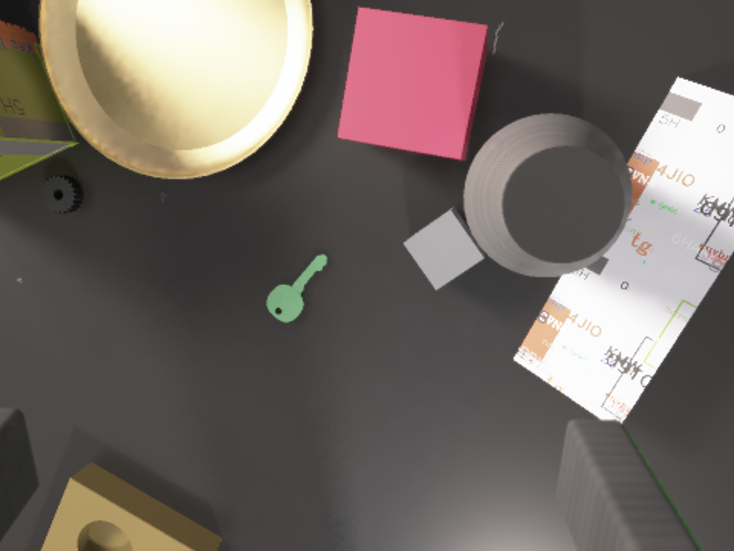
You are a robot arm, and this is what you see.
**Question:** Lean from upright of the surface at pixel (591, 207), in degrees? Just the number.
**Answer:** 90

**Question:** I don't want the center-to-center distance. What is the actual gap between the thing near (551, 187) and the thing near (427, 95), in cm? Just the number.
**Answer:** 0.7

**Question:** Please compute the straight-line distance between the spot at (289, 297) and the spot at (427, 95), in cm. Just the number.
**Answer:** 13.8

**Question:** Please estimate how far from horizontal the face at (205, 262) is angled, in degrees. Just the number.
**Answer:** 0

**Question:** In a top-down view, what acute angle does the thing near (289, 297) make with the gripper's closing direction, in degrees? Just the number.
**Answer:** 50

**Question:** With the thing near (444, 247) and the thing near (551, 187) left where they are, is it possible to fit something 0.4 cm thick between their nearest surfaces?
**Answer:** yes

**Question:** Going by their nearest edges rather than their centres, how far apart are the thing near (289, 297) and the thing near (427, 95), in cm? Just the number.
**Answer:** 6.3

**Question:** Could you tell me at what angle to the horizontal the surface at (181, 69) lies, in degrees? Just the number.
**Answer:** 0

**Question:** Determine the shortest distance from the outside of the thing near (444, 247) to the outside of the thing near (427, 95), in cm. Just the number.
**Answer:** 2.4

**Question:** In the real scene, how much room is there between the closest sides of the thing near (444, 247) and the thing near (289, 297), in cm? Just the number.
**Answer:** 4.6

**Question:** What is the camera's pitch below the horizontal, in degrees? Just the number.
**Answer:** 76

